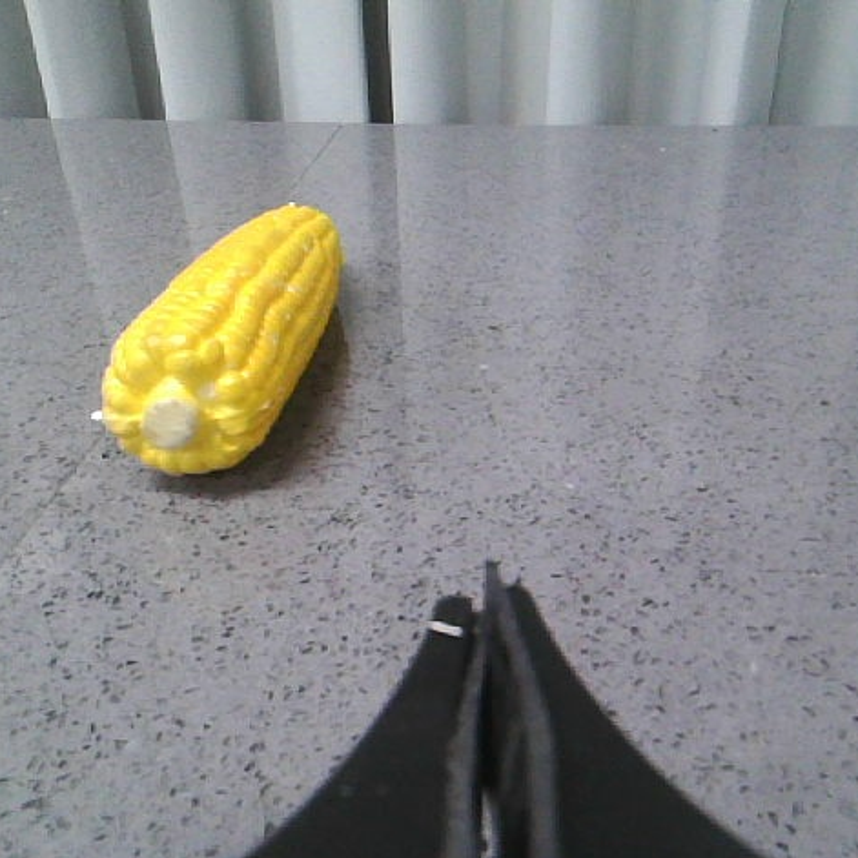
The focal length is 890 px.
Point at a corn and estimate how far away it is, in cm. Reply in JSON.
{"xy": [204, 372], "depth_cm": 24.0}
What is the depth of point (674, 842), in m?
0.06
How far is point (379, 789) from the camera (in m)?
0.07
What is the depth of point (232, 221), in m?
0.48
